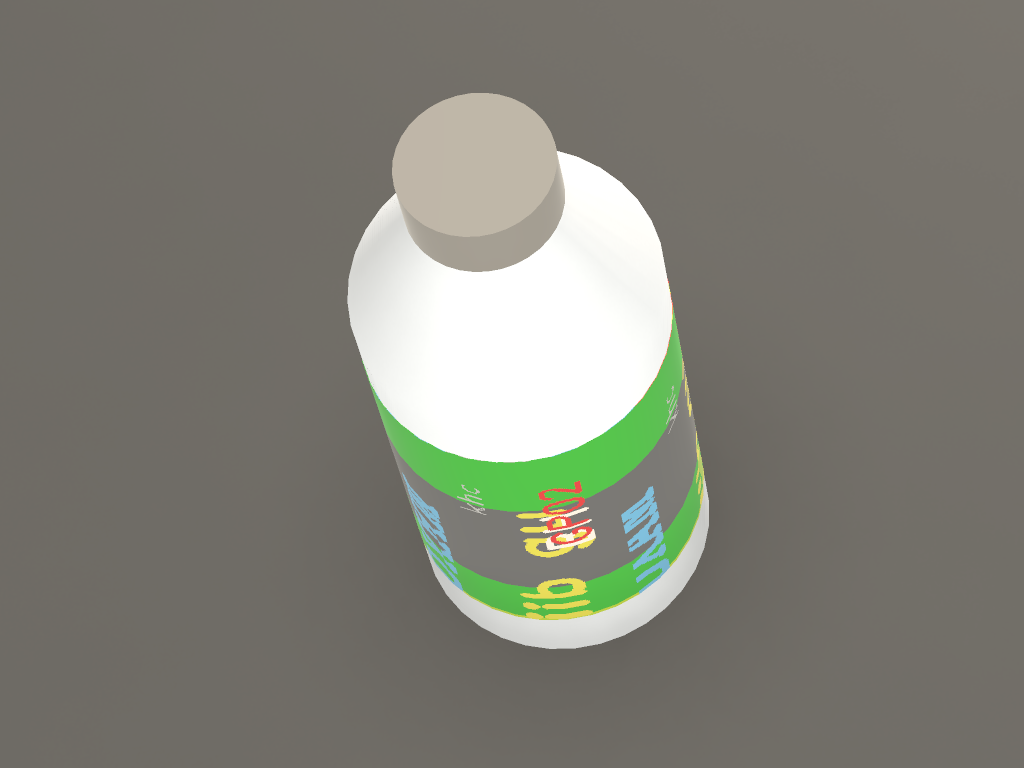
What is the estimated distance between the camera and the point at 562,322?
0.754 meters

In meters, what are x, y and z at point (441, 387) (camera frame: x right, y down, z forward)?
(-0.013, 0.001, 0.762)

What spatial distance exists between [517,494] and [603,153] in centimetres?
14.1

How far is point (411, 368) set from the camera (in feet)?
2.506

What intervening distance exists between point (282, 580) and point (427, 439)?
0.332ft

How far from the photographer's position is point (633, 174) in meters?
0.905

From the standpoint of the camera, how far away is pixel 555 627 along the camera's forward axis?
84.5 centimetres

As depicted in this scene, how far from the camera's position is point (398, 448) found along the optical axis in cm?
80.1

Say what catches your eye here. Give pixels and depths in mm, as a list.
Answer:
- bottle (530, 378): 758 mm

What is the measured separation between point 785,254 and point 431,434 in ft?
0.467

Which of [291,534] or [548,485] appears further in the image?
[291,534]

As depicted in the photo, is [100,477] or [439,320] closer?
[439,320]

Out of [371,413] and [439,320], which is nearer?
[439,320]

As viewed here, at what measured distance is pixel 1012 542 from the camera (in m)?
0.853

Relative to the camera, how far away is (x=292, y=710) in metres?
0.855

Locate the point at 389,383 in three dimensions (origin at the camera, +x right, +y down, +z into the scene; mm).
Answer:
(-23, 0, 769)

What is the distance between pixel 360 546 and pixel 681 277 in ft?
0.302

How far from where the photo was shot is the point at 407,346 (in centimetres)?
76.2
